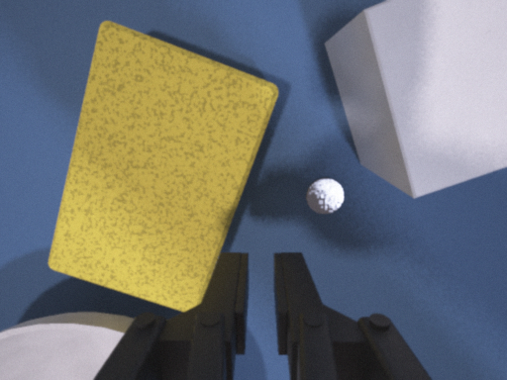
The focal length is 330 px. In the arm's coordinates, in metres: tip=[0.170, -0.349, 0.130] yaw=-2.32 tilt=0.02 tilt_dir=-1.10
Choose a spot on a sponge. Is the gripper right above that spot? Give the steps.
Sponge: pixel (156, 167)
Spot straight below the gripper: (259, 208)
Gap right in the picture: about -0.043 m
Gap up in the picture: about 0.031 m
Picture right, in the arm's axes = (cos(yaw), sin(yaw)) = (cos(-2.32), sin(-2.32)) = (-0.681, -0.732)
Picture up, in the arm's axes = (-sin(yaw), cos(yaw)) = (0.732, -0.681)
Move = gap right * picture right + gap up * picture up = -0.043 * (-0.681, -0.732) + 0.031 * (0.732, -0.681) = (0.052, 0.010) m
New position = tip + move = (0.170, -0.349) + (0.052, 0.010) = (0.222, -0.339) m
Distance to move = sqrt(0.052^2 + 0.010^2) = 0.053 m
Lined up (within 0.02 m)? 0.053 >= 0.02, so no
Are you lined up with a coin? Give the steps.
Coin: pixel (325, 196)
Spot straight below the gripper: (259, 208)
Gap right in the picture: about 0.035 m
Gap up in the picture: about 0.007 m
Picture right, in the arm's axes = (cos(yaw), sin(yaw)) = (cos(-2.32), sin(-2.32)) = (-0.681, -0.732)
Picture up, in the arm's axes = (-sin(yaw), cos(yaw)) = (0.732, -0.681)
Move = gap right * picture right + gap up * picture up = 0.035 * (-0.681, -0.732) + 0.007 * (0.732, -0.681) = (-0.019, -0.030) m
New position = tip + move = (0.170, -0.349) + (-0.019, -0.030) = (0.151, -0.379) m
Distance to move = sqrt((-0.019)^2 + (-0.030)^2) = 0.036 m
Lined up (within 0.02 m)? 0.036 >= 0.02, so no
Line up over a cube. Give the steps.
Cube: pixel (426, 90)
Spot straight below the gripper: (259, 208)
Gap right in the picture: about 0.052 m
Gap up in the picture: about 0.060 m
Picture right, in the arm's axes = (cos(yaw), sin(yaw)) = (cos(-2.32), sin(-2.32)) = (-0.681, -0.732)
Picture up, in the arm's axes = (-sin(yaw), cos(yaw)) = (0.732, -0.681)
Move = gap right * picture right + gap up * picture up = 0.052 * (-0.681, -0.732) + 0.060 * (0.732, -0.681) = (0.009, -0.079) m
New position = tip + move = (0.170, -0.349) + (0.009, -0.079) = (0.179, -0.428) m
Distance to move = sqrt(0.009^2 + (-0.079)^2) = 0.080 m
Lined up already (within 0.02 m)? 0.080 >= 0.02, so no
